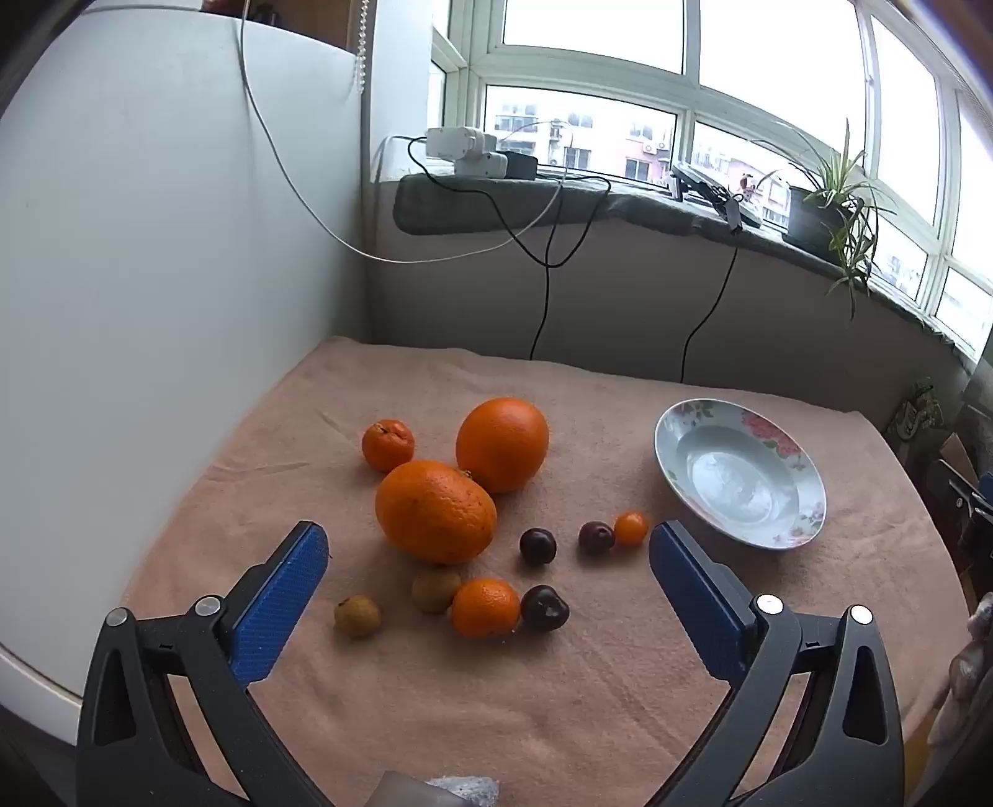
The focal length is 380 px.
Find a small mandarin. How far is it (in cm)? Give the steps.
Pixel: (388, 444)
Edges: (363, 457), (410, 431)
Size in pixels = √((410 − 363)² + (457 − 431)²) = 54 px
Physical size ≈ 4.3 cm
Distance = focal length × physical size ÷ size in pixels = 380 × 4.3 ÷ 54 = 30.3 cm
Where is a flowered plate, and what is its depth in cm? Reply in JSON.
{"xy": [739, 472], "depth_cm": 29.7}
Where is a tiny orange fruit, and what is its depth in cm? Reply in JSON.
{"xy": [632, 528], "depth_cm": 23.8}
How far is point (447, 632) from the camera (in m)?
0.19
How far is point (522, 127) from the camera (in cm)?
100.3
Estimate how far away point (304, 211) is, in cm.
34.6
